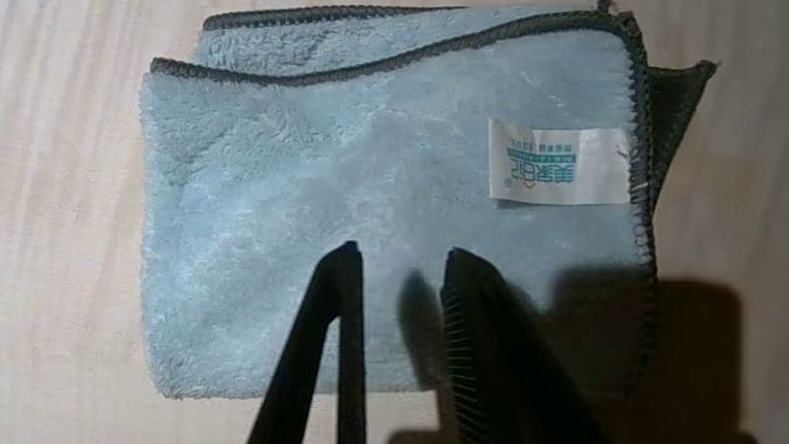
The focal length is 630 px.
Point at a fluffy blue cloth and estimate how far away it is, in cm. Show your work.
Position in the image: (315, 131)
Edges: (147, 203), (650, 203)
Size in the image = 650 - 147 = 503 px
True size ~ 16.2 cm
Depth = focal length * true size / size in the image = 630 * 16.2 / 503 = 20.3 cm
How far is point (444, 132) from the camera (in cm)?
19.2
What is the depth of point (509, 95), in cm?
19.0
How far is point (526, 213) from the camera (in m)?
0.191
